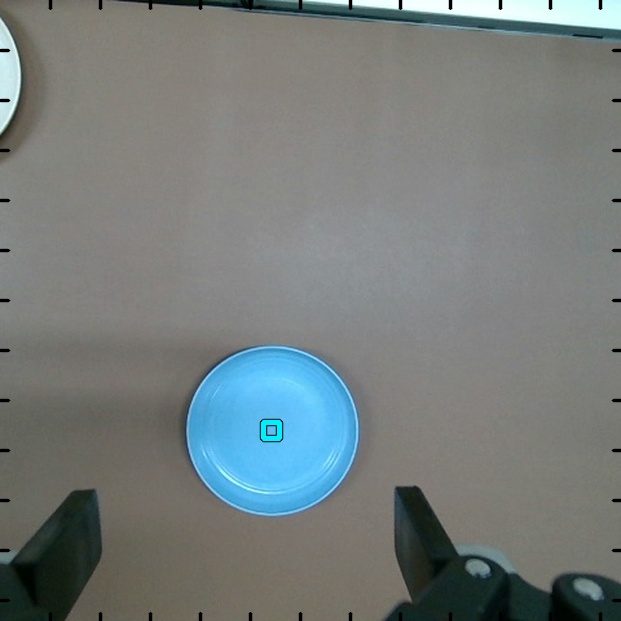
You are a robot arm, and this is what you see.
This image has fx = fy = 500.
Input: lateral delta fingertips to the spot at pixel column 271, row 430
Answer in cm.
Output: 0.4 cm right
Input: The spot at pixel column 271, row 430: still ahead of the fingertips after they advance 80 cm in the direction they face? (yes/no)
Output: no
